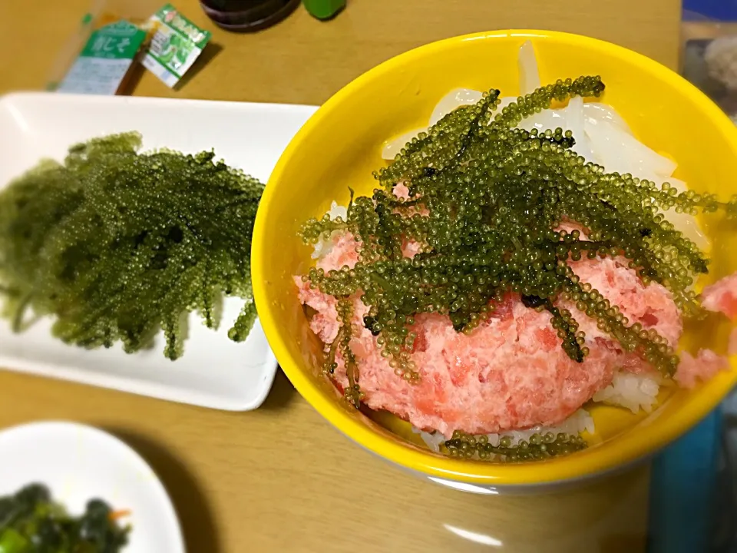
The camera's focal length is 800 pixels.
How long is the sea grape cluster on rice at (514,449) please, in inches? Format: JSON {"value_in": 1.7}
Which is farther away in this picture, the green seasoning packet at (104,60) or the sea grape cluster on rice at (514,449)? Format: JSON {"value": "green seasoning packet"}
